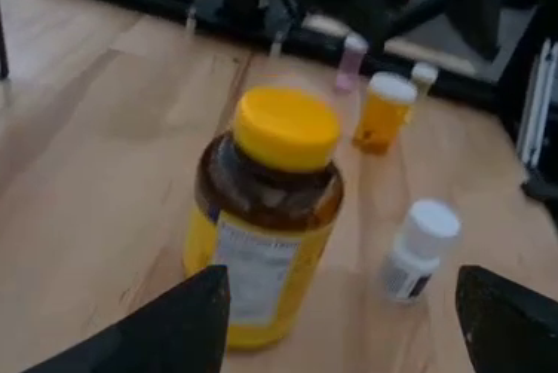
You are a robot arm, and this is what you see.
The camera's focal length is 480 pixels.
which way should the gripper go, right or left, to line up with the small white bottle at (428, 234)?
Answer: Right.
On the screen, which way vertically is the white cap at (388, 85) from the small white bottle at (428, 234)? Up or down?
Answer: Up.
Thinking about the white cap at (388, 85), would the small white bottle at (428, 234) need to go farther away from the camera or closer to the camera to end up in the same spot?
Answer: Farther.
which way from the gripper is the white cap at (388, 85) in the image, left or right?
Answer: Right.
